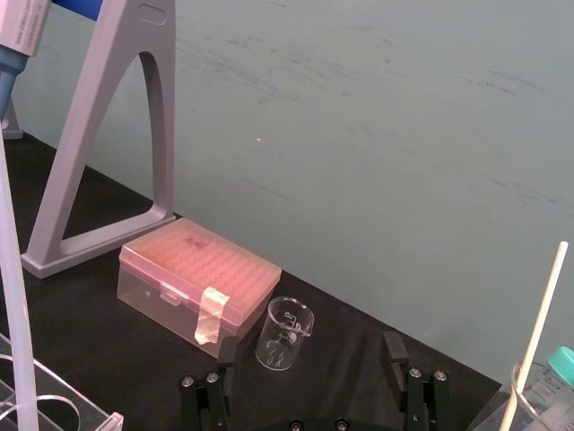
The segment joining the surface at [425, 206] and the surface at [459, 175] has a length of 74 mm.
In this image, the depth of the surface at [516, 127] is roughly 523 mm.
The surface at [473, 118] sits 540 mm from the camera.
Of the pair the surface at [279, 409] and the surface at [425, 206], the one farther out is the surface at [425, 206].
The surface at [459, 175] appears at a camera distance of 570 mm.
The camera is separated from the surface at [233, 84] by 667 mm.
